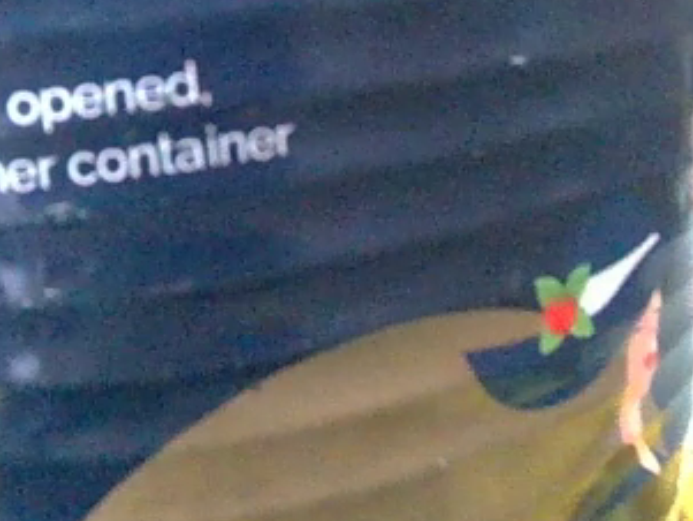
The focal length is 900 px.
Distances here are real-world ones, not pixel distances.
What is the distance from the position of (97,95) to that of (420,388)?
24mm

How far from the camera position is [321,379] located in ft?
0.163

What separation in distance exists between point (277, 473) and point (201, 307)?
0.033 feet

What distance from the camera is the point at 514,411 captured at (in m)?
0.056

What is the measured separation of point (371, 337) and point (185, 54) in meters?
0.018

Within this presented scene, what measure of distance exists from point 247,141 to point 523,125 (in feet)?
0.055

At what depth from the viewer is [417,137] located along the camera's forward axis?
0.160ft

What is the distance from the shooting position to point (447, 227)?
0.051 metres

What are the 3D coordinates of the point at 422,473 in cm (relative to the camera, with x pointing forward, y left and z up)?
(5.3, -0.4, -1.2)

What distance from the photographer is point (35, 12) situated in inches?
1.64

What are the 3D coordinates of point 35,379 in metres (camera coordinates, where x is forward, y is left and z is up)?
(0.047, 0.016, -0.006)

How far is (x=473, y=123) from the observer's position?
0.050 meters

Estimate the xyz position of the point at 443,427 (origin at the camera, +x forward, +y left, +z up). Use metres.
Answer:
(0.053, -0.005, -0.009)

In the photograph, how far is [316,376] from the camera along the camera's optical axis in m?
0.050

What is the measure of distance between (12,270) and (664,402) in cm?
4.4

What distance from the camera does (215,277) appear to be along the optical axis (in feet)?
0.152

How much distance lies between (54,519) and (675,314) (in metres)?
0.042

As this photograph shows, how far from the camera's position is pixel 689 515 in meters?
0.079
